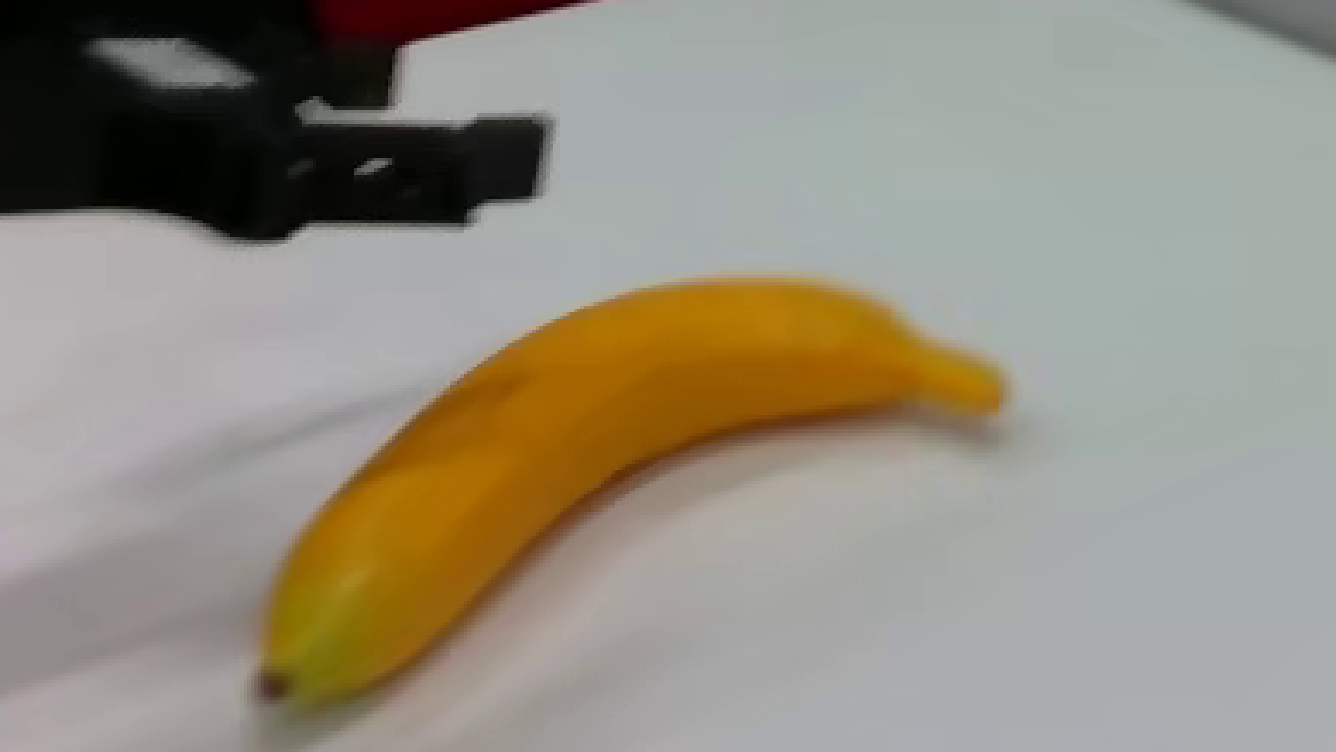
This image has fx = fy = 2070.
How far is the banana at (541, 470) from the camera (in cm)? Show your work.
Physical span ~ 16.5 cm
Endpoints: (277, 588), (895, 313)
Apparent span = sqrt((895 - 277)**2 + (588 - 313)**2) = 676 px
Distance from the camera = focal length * physical span / apparent span = 2070 * 16.5 / 676 = 50.5 cm
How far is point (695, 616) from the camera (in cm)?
46.2
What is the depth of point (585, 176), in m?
0.69
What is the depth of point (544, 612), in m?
0.46
